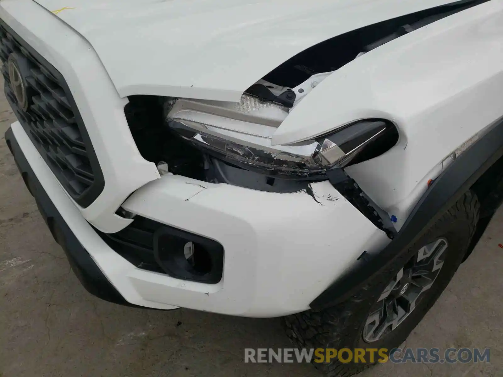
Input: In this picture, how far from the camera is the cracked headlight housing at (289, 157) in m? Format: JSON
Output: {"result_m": 1.25}
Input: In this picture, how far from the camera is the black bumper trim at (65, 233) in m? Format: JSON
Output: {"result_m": 1.51}
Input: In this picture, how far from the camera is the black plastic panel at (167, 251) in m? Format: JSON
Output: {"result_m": 1.35}
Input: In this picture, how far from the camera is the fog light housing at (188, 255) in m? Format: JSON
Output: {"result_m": 1.42}
